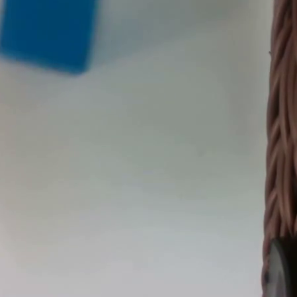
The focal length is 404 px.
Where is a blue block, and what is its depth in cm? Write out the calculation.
Position in the image: (47, 26)
Edge pixels: (0, 18), (92, 31)
Span in pixels = sqrt((92 - 0)^2 + (31 - 18)^2) = 93 px
Actual span: about 5.7 cm
Distance = focal length * actual span / span in pixels = 404 * 5.7 / 93 = 24.8 cm
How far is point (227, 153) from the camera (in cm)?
32.3
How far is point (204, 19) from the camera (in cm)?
30.3
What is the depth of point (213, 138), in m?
0.318
